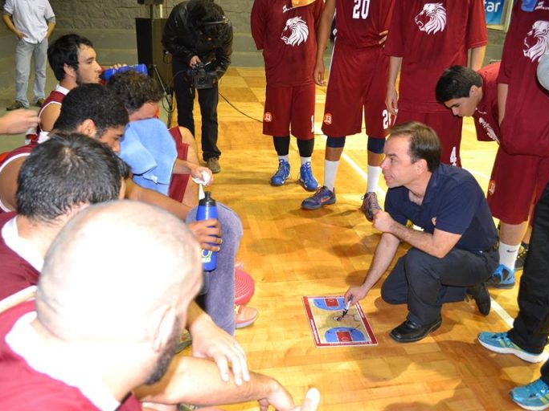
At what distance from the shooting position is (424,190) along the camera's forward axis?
2.51 metres

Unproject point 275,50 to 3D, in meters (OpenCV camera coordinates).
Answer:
(0.01, -1.20, 4.11)

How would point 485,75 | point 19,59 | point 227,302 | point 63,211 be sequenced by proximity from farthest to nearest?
1. point 19,59
2. point 485,75
3. point 227,302
4. point 63,211

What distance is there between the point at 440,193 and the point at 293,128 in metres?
2.03

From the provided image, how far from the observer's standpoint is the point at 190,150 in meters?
3.04

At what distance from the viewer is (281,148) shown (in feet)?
14.3

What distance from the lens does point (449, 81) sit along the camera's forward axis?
283 cm

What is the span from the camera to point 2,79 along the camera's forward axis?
6490 mm

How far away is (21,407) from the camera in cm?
86

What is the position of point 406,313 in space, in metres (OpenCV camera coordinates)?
(0.69, 0.57, 2.76)

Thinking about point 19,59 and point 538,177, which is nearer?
point 538,177

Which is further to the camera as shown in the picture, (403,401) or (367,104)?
(367,104)

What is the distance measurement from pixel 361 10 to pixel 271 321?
2.22 metres

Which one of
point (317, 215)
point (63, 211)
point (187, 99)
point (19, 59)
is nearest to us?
point (63, 211)

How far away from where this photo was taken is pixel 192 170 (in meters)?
2.73

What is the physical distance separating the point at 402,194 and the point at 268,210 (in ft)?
4.52

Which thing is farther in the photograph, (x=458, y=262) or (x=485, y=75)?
(x=485, y=75)

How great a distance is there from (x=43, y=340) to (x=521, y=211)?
2.60 meters

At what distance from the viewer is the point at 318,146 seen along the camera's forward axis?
5474mm

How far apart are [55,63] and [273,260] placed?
168 centimetres

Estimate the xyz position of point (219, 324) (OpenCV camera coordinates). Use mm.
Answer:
(-213, 458, 2031)

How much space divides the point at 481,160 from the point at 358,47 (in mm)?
2271

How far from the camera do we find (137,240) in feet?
2.80
